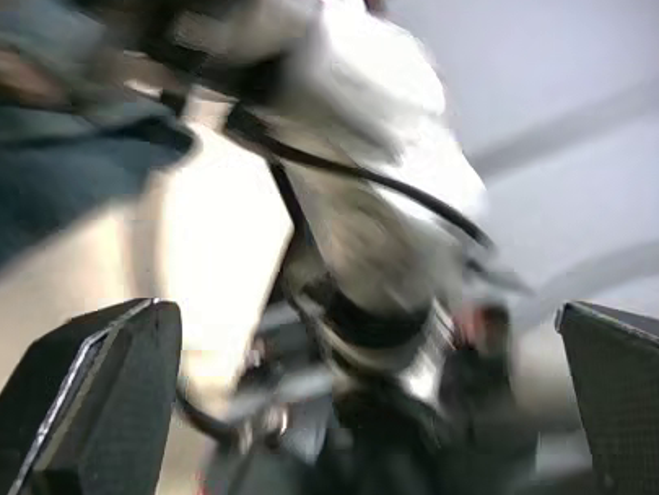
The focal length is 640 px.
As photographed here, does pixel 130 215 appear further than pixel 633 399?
Yes

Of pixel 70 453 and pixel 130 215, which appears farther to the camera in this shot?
pixel 130 215

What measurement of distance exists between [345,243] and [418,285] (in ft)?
0.137

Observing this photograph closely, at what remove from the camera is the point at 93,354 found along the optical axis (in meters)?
0.072

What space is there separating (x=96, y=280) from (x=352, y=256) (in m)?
0.118

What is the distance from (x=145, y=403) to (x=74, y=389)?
0.64 inches

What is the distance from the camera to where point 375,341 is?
1.115ft

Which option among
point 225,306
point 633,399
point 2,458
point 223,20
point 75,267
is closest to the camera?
point 2,458

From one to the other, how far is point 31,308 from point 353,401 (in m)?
0.186

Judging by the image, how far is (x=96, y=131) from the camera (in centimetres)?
30.7

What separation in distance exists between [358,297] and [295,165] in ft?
0.269

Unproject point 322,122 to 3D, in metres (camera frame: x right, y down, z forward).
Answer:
(-0.003, -0.045, 0.240)

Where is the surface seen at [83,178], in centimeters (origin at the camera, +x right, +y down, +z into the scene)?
(-11.1, -3.1, 29.1)

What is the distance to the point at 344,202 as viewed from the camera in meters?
0.283

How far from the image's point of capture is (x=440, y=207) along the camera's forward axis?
0.917ft

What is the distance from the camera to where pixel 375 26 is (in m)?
0.233

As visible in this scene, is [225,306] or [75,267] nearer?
[75,267]

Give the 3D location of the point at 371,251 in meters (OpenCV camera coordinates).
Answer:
(0.019, 0.002, 0.299)

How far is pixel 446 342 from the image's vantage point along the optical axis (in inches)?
13.65

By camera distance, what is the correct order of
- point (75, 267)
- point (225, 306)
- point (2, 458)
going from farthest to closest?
point (225, 306) > point (75, 267) > point (2, 458)

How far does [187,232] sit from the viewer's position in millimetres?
403

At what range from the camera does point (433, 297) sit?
0.317m

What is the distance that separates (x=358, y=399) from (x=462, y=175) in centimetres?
14.5
